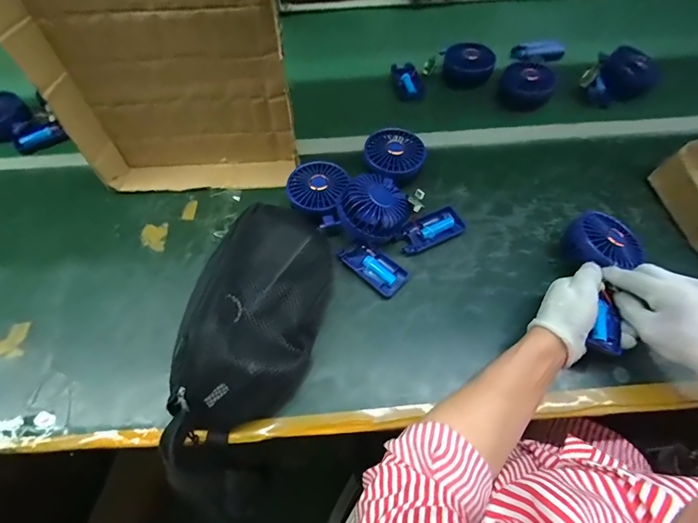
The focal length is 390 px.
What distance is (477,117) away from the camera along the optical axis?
743 mm

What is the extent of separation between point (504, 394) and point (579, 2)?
1.14 m

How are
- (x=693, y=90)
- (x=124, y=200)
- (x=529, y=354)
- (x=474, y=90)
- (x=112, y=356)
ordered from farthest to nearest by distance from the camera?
(x=693, y=90) > (x=474, y=90) > (x=124, y=200) > (x=112, y=356) > (x=529, y=354)

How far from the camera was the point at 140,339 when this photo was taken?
47.6 cm

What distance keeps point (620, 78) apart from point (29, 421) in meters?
1.02

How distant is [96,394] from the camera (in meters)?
0.45

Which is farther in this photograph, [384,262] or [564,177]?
[564,177]

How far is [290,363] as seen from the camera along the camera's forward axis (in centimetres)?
41.7

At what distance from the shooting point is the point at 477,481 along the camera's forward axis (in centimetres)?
34.7

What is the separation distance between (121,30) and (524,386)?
0.58 metres

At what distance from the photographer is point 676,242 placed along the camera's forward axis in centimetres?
53.6

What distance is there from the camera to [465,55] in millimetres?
718

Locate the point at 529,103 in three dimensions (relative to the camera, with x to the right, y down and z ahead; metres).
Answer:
(0.312, -0.273, 0.678)

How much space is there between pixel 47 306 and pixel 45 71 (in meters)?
0.28

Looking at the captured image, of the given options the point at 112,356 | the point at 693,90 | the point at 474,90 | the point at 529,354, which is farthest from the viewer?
the point at 693,90

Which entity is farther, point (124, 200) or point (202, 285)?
point (124, 200)

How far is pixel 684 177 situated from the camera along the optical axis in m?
0.53

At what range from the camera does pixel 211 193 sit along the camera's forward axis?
58.2cm

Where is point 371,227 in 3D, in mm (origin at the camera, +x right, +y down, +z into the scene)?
(28, -42, 487)

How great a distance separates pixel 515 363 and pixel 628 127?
1.678ft

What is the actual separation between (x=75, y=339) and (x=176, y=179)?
25.9cm

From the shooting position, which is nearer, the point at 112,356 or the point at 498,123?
the point at 112,356

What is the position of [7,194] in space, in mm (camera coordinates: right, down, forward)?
(-494, -97, 567)
